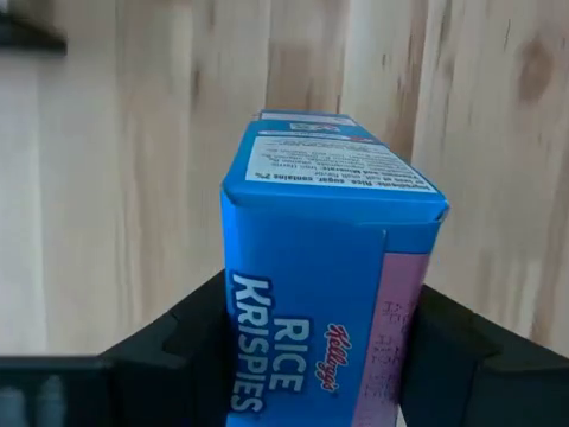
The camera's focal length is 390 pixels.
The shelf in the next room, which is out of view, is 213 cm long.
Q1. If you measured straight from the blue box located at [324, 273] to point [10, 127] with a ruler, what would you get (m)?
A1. 0.234 m.

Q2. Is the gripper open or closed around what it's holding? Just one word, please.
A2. Closed

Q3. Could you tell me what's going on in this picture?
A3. A dark gripper is holding a small blue Kellogg's Rice Krispies box between its jaws. Behind it is a pale wooden surface with visible grain and knots. A blurry dark object pokes in at the upper left corner.

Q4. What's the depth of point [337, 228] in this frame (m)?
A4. 0.064 m.

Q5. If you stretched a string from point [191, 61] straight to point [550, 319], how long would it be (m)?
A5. 0.258 m.

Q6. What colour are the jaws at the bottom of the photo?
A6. The jaws are black.

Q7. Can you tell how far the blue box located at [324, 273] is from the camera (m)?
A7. 0.067 m.

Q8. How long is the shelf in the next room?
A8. 213 cm

